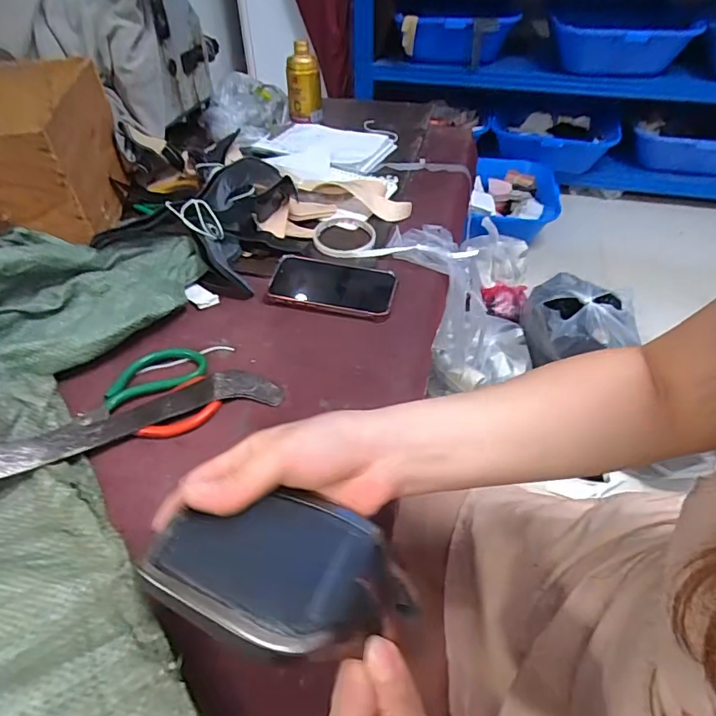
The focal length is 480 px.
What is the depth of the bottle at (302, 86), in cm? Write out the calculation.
Opposite edges: (301, 39), (305, 122)
Physical size ≈ 15.9 cm
Size in pixels = √((305 − 301)² + (122 − 39)²) = 83 px
Depth = focal length × physical size / size in pixels = 480 × 15.9 / 83 = 92.0 cm
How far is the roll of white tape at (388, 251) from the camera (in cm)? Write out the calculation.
Opposite edges: (315, 248), (479, 250)
Physical size ≈ 22.4 cm
Size in pixels = √((479 − 315)² + (250 − 248)²) = 164 px
Depth = focal length × physical size / size in pixels = 480 × 22.4 / 164 = 65.6 cm
